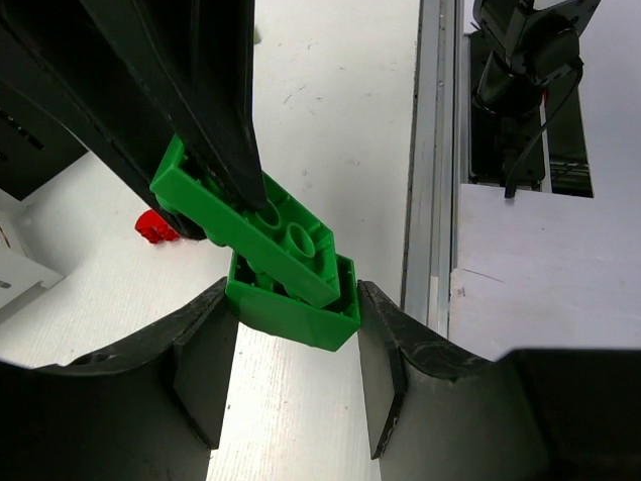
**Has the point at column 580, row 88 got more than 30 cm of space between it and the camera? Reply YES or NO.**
YES

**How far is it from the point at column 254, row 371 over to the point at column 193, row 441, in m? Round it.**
0.26 m

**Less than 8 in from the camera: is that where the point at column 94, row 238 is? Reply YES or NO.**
NO

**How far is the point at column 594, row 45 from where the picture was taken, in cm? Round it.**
46 cm

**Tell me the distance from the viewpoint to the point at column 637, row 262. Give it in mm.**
357 mm

